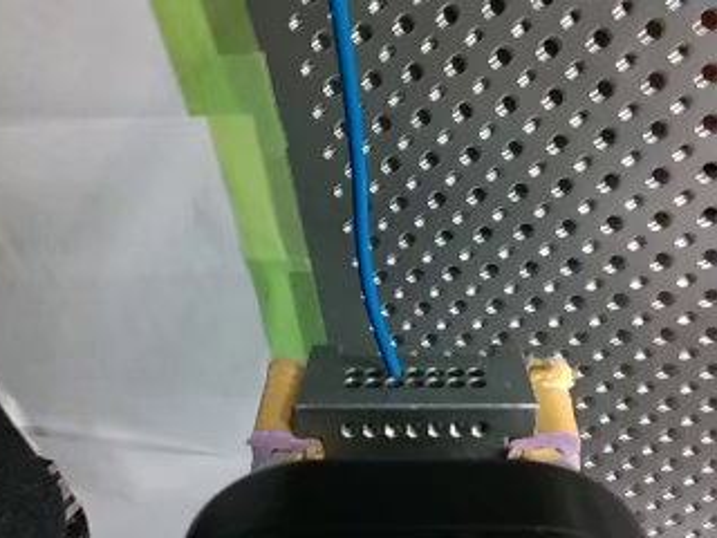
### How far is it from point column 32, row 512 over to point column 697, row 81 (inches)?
24.0 inches

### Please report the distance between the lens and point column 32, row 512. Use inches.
23.7 inches

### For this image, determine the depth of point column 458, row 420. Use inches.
4.3 inches

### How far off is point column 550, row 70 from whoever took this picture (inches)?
11.1 inches

